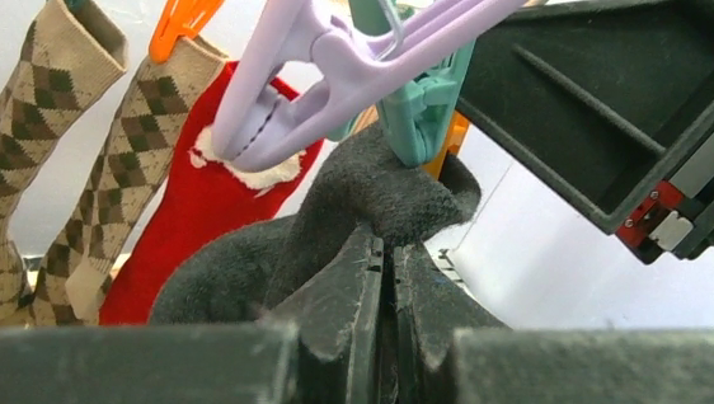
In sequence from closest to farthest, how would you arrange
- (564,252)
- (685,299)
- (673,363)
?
1. (673,363)
2. (685,299)
3. (564,252)

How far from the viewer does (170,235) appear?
372 mm

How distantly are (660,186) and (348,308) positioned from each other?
97mm

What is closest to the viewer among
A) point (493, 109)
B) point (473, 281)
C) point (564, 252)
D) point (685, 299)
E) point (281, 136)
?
point (281, 136)

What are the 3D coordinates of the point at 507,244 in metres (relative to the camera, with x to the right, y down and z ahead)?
(0.257, 0.072, 0.924)

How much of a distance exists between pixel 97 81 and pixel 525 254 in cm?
73.1

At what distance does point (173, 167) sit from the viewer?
14.21 inches

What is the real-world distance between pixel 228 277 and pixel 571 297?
0.745 m

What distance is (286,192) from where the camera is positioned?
372mm

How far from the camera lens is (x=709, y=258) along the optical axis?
664 mm

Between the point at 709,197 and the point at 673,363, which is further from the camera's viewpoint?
the point at 709,197

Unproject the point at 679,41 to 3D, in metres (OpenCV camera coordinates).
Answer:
(0.084, -0.042, 0.135)

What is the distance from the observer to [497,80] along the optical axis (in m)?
0.150

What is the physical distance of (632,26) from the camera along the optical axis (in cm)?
13.8

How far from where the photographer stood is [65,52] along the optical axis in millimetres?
309

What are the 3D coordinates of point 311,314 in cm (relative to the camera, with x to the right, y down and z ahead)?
(-0.7, 1.7, 8.6)

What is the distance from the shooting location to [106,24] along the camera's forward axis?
0.323m

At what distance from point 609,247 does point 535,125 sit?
0.707m

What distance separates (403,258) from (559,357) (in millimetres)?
82

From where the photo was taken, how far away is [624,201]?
0.441 ft

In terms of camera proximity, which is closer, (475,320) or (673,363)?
(673,363)

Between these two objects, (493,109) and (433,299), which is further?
(493,109)

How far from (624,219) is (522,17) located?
0.198 feet
